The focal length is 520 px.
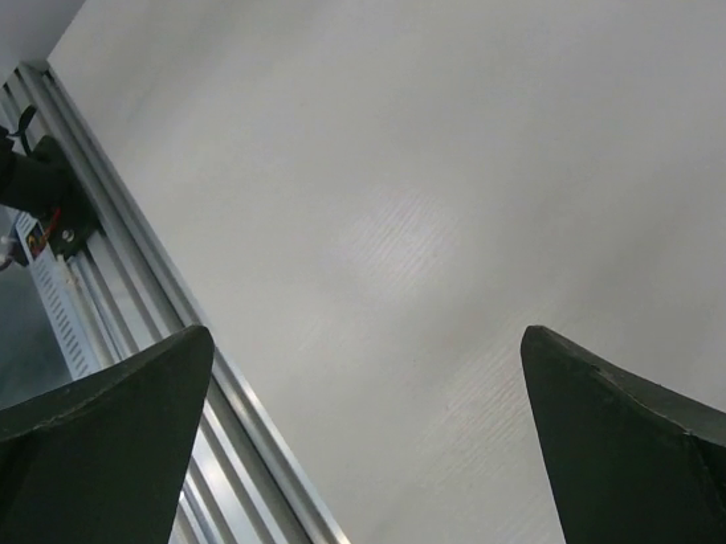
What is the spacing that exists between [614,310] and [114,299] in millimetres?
470

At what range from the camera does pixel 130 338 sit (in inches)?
20.20

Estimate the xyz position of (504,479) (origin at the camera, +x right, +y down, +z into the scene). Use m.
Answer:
(0.084, 0.124, 0.305)

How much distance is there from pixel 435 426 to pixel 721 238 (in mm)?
200

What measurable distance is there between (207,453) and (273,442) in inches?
2.73

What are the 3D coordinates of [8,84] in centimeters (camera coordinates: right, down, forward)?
(-53.8, -28.6, 79.6)

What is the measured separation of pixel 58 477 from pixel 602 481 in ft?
0.310

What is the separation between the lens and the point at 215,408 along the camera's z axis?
1.431ft

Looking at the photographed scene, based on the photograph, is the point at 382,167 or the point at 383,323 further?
the point at 382,167

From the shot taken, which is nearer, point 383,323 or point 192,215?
point 383,323

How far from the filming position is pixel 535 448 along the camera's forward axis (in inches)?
11.82

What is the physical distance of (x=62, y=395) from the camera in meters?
0.095

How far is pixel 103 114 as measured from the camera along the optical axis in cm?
63.8

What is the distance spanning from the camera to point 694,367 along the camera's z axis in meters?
0.269

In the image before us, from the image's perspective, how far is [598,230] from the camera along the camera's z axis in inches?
12.22

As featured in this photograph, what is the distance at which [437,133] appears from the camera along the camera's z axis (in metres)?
0.385

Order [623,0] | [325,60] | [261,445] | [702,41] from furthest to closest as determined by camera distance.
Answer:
[325,60]
[261,445]
[623,0]
[702,41]

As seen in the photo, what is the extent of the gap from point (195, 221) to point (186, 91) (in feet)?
0.524

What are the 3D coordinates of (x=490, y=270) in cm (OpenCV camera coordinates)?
(8.4, -0.1, 33.9)

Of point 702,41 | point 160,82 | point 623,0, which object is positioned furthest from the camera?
point 160,82

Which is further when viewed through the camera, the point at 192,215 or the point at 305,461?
the point at 192,215

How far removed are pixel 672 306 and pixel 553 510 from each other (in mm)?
132

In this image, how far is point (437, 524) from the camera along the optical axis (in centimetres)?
31.9
